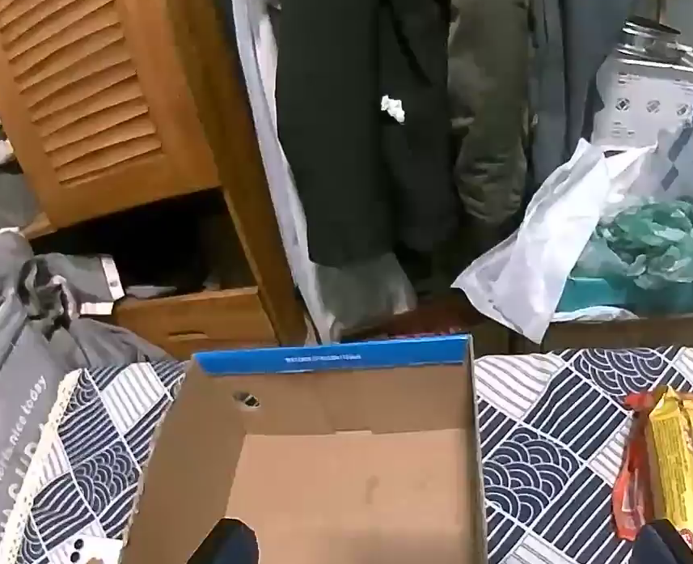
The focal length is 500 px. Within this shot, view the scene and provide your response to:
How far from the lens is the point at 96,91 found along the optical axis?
0.649 meters

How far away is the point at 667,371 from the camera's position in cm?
38.1

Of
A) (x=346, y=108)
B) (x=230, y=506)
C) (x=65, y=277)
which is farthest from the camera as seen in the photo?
(x=65, y=277)

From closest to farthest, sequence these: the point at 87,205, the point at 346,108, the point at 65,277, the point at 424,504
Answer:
the point at 424,504
the point at 346,108
the point at 87,205
the point at 65,277

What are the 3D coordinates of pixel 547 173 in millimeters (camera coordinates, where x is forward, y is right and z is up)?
(561, 235, 140)

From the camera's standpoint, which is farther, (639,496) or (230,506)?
(230,506)

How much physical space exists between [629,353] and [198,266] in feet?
2.845

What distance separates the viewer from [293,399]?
40.8 centimetres

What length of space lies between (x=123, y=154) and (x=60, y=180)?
0.156 metres

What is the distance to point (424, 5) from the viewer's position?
51.5cm

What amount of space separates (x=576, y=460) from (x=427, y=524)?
0.128 meters

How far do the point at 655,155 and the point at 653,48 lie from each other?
9.51 inches

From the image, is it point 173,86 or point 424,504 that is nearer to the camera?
point 424,504

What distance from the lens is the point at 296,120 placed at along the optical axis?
58.6cm

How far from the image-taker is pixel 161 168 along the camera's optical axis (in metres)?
0.726

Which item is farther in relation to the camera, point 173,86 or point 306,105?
point 173,86

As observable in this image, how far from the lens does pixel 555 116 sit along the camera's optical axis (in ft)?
1.723

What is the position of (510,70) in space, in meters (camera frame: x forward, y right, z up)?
(0.476, 0.160, 0.232)

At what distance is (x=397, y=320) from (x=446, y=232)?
0.304 meters

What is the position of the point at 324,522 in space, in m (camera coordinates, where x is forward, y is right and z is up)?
(0.364, -0.023, -0.189)

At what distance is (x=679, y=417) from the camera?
0.917 ft

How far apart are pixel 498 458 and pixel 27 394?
551 mm

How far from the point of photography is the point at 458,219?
0.624 m
